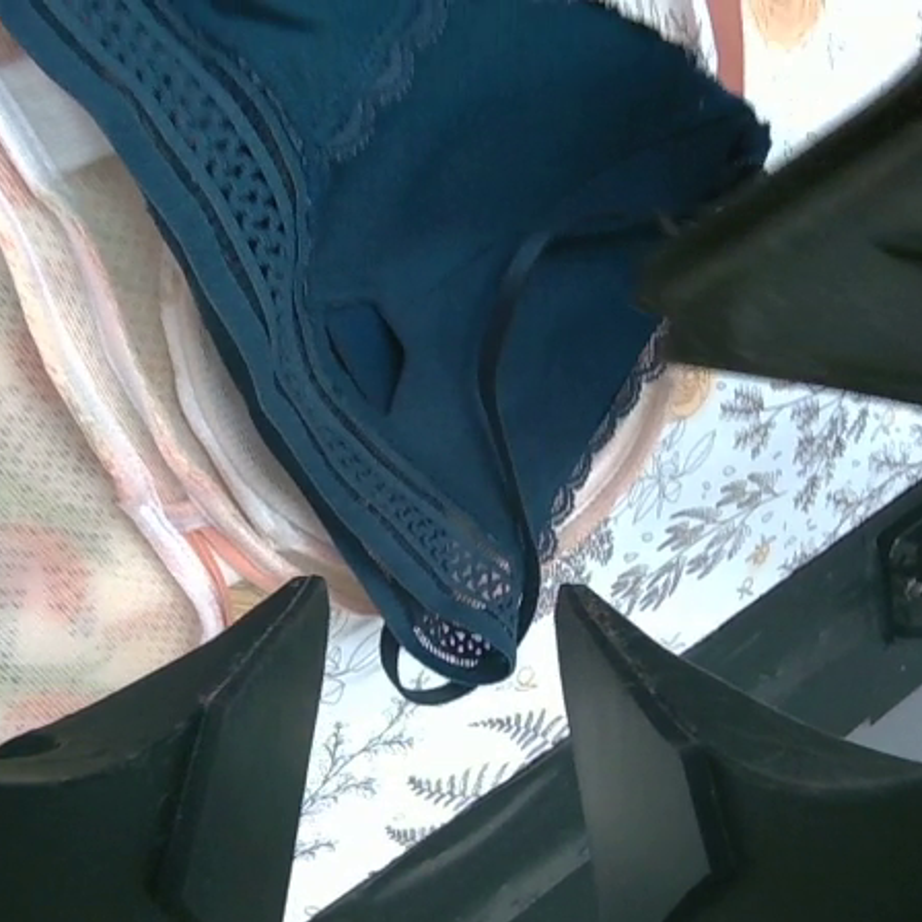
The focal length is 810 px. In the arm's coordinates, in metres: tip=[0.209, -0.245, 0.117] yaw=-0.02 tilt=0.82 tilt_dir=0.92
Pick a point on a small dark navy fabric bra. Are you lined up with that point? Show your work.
Small dark navy fabric bra: at (392, 186)
Where the gripper would land if it went straight down: (268, 497)
Error right in the picture ≈ 0.022 m
Error up in the picture ≈ 0.078 m
Picture right, in the arm's axes = (cos(yaw), sin(yaw)) = (cos(-0.02), sin(-0.02)) = (1.000, -0.020)
Picture up, in the arm's axes = (-sin(yaw), cos(yaw)) = (0.020, 1.000)
Move = error right × picture right + error up × picture up = 0.022 × (1.000, -0.020) + 0.078 × (0.020, 1.000) = (0.024, 0.078) m
Goal = tip + move = (0.209, -0.245) + (0.024, 0.078) = (0.233, -0.167) m
Distance to move = √(0.024² + 0.078²) = 0.082 m
Lined up (within 0.02 m)? 0.082 ≥ 0.02, so no
